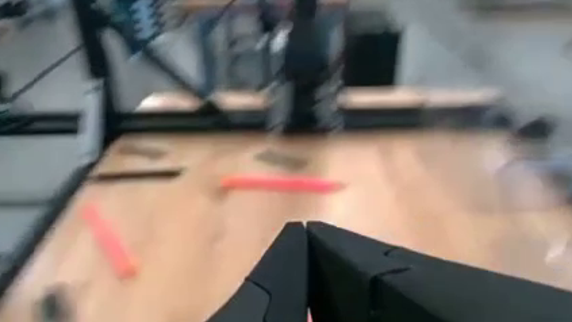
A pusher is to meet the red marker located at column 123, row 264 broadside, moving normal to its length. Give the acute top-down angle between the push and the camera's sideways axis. 38°
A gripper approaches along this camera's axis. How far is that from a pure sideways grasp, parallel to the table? 31°
